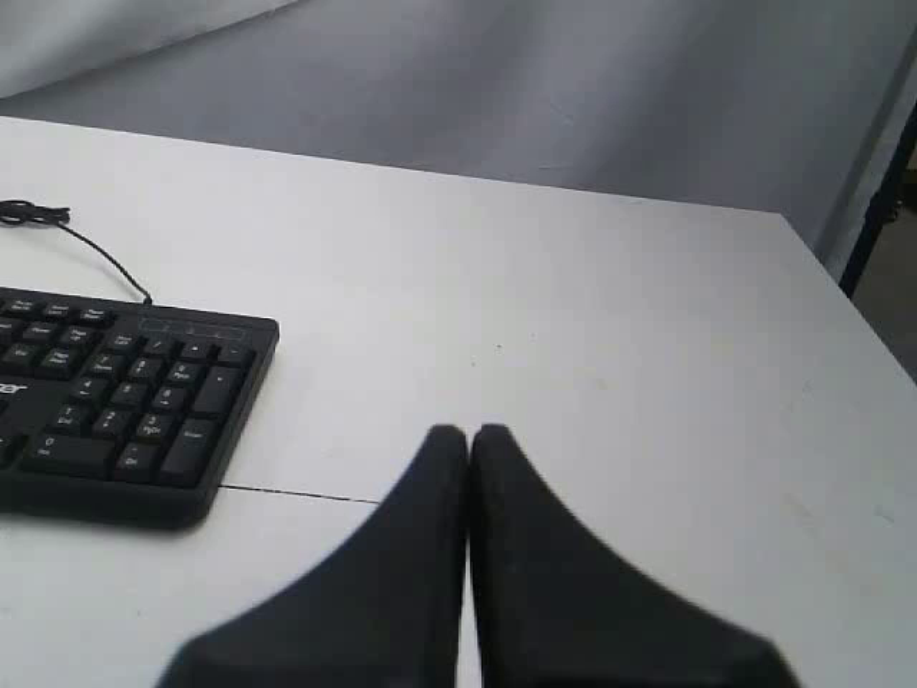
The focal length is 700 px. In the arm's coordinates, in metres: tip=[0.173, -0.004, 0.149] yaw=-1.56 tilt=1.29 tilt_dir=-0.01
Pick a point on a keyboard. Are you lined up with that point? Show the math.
Keyboard: pixel (129, 397)
Going straight down, the gripper lands: below the picture
Gap right in the picture ≈ -0.140 m
Gap up in the picture ≈ 0.175 m
Picture right, in the arm's axes = (cos(yaw), sin(yaw)) = (cos(-1.56), sin(-1.56)) = (0.011, -1.000)
Picture up, in the arm's axes = (-sin(yaw), cos(yaw)) = (1.000, 0.011)
Move = gap right × picture right + gap up × picture up = -0.140 × (0.011, -1.000) + 0.175 × (1.000, 0.011) = (0.173, 0.142) m
New position = tip + move = (0.173, -0.004) + (0.173, 0.142) = (0.346, 0.138) m
Length of the move = √(0.173² + 0.142²) = 0.224 m
Lined up (within 0.02 m)? 0.224 ≥ 0.02, so no
